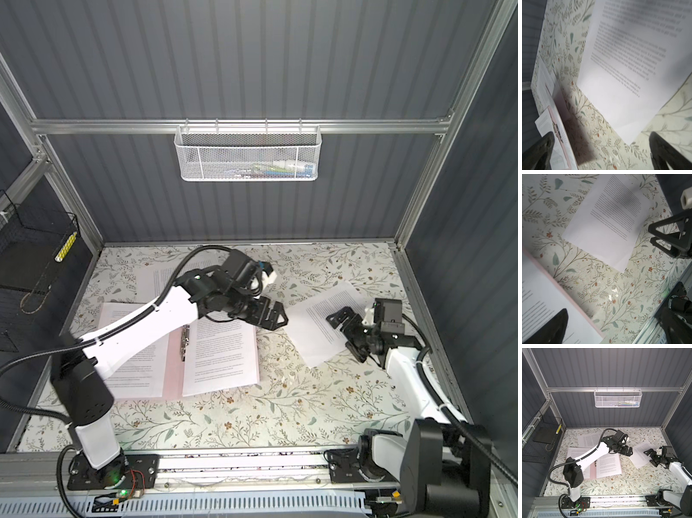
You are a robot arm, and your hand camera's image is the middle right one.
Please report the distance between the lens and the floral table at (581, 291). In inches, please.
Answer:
10.7 inches.
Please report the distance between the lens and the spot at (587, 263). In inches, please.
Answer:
11.0 inches.
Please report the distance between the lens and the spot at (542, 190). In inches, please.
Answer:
9.9 inches.
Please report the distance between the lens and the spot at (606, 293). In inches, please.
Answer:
11.6 inches.
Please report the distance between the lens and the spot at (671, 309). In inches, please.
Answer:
14.2 inches.
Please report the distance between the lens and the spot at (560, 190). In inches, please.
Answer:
10.5 inches.
